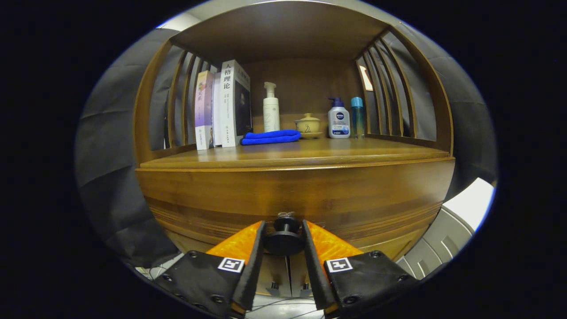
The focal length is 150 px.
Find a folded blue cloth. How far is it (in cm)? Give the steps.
Pixel: (271, 137)
Edge pixels: (241, 139), (300, 135)
Apparent size = √((300 - 241)² + (139 - 135)²) = 59 px
True size ≈ 13.5 cm
Distance from the camera = focal length × true size / apparent size = 150 × 13.5 / 59 = 34.3 cm
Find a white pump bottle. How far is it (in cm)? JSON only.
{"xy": [271, 108], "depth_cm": 36.0}
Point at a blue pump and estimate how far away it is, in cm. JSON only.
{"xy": [339, 119], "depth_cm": 37.2}
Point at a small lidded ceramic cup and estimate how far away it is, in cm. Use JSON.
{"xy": [308, 126], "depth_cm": 37.9}
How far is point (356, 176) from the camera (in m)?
0.134
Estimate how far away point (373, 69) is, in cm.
29.3
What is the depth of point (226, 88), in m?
0.275
